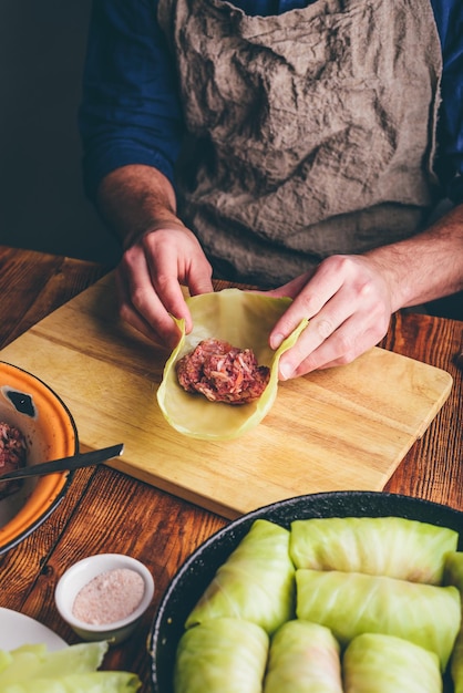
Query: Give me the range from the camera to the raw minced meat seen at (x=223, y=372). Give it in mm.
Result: 995 millimeters
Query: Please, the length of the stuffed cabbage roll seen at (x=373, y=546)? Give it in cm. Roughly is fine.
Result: 11 centimeters
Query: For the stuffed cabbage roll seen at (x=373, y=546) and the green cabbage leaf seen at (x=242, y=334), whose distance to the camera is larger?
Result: The green cabbage leaf
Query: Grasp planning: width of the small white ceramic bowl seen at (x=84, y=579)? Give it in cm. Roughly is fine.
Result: 7 centimeters
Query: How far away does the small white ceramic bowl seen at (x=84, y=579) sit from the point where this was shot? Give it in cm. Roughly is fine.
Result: 81 centimeters
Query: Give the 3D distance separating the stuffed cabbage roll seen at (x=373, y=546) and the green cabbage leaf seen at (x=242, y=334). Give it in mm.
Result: 375 millimeters
